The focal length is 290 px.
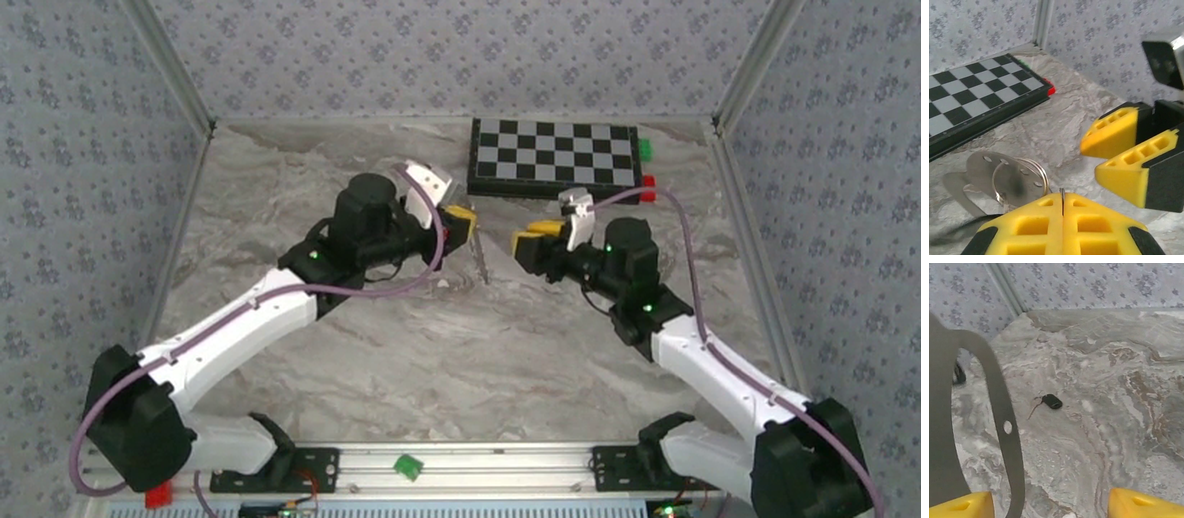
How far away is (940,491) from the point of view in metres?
0.13

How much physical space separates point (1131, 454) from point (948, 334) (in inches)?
10.95

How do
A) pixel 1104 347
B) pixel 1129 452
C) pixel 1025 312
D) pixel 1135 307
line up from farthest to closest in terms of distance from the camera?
pixel 1025 312, pixel 1135 307, pixel 1104 347, pixel 1129 452

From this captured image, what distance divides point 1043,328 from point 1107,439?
41.0 centimetres

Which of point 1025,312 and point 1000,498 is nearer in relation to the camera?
point 1000,498

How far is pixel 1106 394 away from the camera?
1.459ft

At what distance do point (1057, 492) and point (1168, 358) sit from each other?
0.864 ft

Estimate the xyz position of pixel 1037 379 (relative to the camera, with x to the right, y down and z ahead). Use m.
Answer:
(-0.038, -0.022, 0.557)

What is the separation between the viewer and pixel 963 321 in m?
0.79

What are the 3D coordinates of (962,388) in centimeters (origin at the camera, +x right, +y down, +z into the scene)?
(-22.0, -0.4, 66.1)

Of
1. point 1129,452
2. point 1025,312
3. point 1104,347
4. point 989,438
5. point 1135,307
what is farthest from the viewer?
point 1025,312

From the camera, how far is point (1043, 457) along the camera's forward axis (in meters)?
0.41

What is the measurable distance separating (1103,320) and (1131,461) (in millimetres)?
362

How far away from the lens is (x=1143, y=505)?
79mm

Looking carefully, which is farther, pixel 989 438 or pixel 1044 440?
pixel 989 438

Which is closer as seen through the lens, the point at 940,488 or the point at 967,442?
the point at 940,488

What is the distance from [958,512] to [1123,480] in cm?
28.3

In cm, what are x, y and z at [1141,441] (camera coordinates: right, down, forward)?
(10.6, 6.4, 35.7)

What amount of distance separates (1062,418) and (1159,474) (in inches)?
6.88

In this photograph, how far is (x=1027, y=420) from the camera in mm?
479

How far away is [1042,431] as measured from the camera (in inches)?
17.47

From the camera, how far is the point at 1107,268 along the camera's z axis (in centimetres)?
60.4

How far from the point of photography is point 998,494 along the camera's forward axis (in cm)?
38.8
